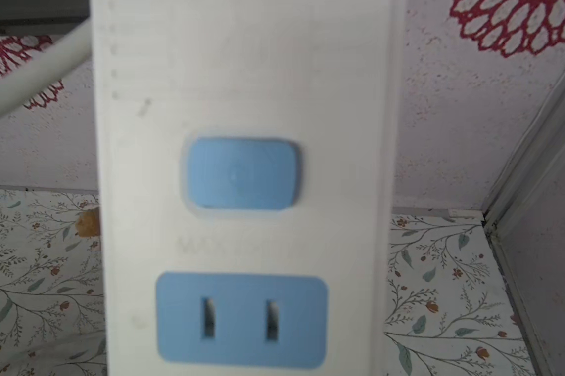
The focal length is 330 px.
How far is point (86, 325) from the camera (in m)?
0.518
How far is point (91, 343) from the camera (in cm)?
50.0
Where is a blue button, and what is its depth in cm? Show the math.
Position in the image: (240, 172)
Edges: (187, 172), (298, 175)
Size in the image = sqrt((298 - 187)^2 + (175 - 172)^2) = 111 px
Actual size: about 1.9 cm
Distance = focal length * actual size / size in the image = 330 * 1.9 / 111 = 5.6 cm
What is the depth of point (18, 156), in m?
0.706
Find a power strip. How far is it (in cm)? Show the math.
Position in the image: (247, 46)
Edges: (104, 233), (387, 233)
Size in the image = 387 - 104 = 283 px
Actual size: about 5.2 cm
Distance = focal length * actual size / size in the image = 330 * 5.2 / 283 = 6.1 cm
